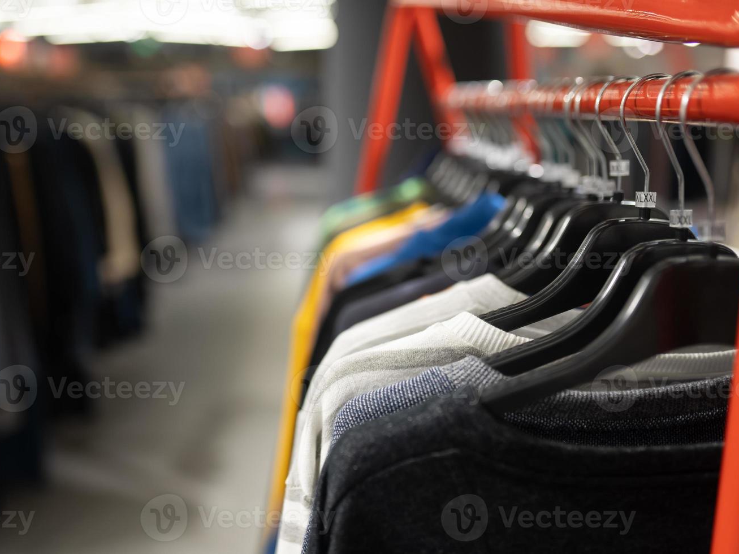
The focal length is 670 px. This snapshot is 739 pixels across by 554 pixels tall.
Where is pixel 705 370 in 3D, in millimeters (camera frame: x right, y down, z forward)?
(343, 96, 694)

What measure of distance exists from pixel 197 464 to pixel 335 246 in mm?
1552

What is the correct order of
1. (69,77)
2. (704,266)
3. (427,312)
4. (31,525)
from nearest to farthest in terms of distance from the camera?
(704,266), (427,312), (31,525), (69,77)

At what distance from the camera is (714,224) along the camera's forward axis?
0.73m

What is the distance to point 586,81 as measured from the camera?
863mm

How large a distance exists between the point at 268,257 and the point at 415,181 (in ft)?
12.7

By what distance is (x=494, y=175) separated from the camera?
1.22m

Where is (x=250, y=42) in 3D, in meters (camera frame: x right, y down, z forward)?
(-1.06, -2.10, 5.97)

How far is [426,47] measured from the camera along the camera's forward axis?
6.55 feet

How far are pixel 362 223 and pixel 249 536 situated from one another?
1265mm

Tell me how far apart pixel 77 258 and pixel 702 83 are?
258cm

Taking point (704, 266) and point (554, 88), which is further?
point (554, 88)

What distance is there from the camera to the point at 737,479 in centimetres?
43

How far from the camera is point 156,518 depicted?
2267 mm

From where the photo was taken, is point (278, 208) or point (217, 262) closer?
point (217, 262)

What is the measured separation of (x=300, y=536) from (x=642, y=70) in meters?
4.03

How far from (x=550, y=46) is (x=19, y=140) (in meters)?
3.73

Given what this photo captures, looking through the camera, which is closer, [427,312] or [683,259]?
[683,259]

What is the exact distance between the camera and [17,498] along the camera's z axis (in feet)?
7.68

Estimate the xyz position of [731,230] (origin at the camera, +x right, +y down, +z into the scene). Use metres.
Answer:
(1.57, -0.20, 2.96)

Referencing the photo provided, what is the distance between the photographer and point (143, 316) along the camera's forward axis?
3.92 m

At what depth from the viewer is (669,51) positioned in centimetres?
343

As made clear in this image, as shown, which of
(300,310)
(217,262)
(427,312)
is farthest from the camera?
(217,262)
